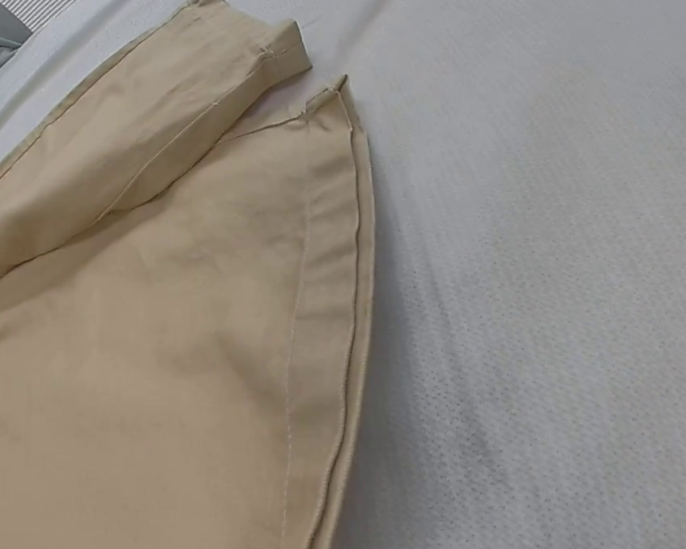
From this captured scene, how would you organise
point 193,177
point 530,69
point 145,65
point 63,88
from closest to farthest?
1. point 530,69
2. point 193,177
3. point 145,65
4. point 63,88

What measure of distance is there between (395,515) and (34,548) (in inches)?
6.21

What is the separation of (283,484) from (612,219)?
131 millimetres

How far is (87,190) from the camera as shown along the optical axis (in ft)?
0.679

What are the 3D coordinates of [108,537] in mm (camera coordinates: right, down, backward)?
(-86, 93, -118)

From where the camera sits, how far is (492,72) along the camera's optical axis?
17.9 centimetres

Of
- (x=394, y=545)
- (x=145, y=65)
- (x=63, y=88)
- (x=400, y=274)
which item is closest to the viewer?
(x=394, y=545)

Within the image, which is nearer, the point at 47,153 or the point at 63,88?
the point at 47,153

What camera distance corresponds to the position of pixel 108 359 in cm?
16.4

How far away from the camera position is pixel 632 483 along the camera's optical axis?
0.284 feet

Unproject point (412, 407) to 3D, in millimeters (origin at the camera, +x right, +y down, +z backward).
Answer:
(20, 37, -116)

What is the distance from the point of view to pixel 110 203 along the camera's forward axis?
0.210 meters

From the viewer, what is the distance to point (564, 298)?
118mm

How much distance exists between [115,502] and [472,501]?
126 millimetres

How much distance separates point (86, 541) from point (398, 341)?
140 mm

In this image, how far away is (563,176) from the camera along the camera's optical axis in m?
0.140

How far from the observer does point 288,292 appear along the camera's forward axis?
0.143m

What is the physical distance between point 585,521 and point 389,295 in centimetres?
8.6

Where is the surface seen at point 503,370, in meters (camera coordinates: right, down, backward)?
(0.045, 0.025, -0.113)

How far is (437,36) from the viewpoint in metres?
0.206

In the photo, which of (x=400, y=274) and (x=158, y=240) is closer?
(x=400, y=274)

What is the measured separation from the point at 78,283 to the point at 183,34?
23.8 cm

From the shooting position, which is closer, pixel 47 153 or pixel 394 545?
pixel 394 545
